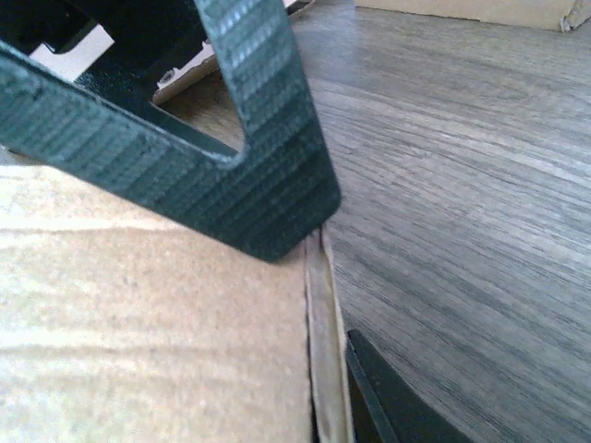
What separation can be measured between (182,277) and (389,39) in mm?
294

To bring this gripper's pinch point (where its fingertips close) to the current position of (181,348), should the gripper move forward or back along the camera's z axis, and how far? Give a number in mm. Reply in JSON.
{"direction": "back", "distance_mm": 40}

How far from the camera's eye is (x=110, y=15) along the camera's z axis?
106 millimetres

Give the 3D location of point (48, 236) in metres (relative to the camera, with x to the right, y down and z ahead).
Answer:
(-0.041, 0.003, 0.059)

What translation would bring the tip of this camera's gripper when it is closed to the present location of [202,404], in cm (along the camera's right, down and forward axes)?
(-1.5, -0.8, -4.3)

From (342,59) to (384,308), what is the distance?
21.2cm

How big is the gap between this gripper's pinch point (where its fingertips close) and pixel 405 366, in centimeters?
5.0

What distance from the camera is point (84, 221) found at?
0.198ft

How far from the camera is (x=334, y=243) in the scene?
0.165 m

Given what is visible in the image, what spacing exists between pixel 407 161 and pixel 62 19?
158mm

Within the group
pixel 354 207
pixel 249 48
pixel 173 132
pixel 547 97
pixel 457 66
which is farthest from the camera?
pixel 457 66

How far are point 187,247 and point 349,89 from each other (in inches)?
8.57

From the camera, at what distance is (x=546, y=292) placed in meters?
0.133

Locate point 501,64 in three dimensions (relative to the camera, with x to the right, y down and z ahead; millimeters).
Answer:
(139, -105, 238)

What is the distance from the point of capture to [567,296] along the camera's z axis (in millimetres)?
131

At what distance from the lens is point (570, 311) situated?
0.127 meters

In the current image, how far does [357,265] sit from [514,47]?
21.2 centimetres

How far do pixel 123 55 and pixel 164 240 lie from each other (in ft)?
0.253

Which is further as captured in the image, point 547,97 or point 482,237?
point 547,97

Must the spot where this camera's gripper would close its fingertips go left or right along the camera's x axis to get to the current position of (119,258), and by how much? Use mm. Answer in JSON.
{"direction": "left", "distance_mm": 30}

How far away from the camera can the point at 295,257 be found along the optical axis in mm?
68

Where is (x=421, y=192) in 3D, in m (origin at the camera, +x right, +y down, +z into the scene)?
(0.063, -0.014, 0.176)

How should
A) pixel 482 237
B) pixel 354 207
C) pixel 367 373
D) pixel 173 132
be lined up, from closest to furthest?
1. pixel 367 373
2. pixel 173 132
3. pixel 482 237
4. pixel 354 207

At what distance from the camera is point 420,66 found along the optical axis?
9.96 inches

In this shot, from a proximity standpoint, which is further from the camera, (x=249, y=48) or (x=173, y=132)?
(x=173, y=132)

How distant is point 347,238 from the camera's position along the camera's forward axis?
16.5cm

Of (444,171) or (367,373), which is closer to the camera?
(367,373)
